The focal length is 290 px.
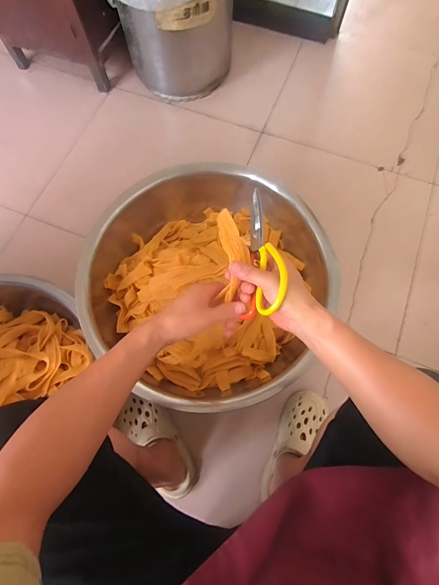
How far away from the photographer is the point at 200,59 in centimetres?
96.7

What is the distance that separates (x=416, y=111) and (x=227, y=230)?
1117 millimetres

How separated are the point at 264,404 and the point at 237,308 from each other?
458 millimetres

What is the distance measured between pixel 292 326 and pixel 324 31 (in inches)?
51.62

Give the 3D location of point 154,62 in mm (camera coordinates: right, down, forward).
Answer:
(-224, -791, 1002)

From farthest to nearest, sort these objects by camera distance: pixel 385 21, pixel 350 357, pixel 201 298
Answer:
pixel 385 21, pixel 201 298, pixel 350 357

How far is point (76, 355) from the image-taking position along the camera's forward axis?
0.77m

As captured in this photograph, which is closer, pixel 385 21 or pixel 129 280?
pixel 129 280

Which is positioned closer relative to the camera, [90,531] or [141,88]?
[90,531]

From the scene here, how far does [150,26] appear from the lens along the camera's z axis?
0.91 metres

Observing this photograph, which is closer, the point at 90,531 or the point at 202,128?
the point at 90,531

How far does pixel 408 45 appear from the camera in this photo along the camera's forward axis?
117.3 centimetres

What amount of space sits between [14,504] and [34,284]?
542 millimetres

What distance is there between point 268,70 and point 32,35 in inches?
31.94

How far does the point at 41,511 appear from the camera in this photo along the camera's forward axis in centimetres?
27.3

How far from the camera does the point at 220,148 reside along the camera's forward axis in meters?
1.03

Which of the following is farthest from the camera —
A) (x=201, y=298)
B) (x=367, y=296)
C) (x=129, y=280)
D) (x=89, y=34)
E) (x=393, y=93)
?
(x=393, y=93)

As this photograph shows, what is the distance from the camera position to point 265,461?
72.9 cm

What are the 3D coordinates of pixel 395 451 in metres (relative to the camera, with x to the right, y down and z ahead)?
(0.203, 0.184, 0.336)

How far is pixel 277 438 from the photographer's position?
734 millimetres

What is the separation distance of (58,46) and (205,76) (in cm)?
48.6

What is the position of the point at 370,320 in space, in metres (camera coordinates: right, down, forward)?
(0.428, 0.078, 0.823)

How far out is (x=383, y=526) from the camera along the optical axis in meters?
0.35
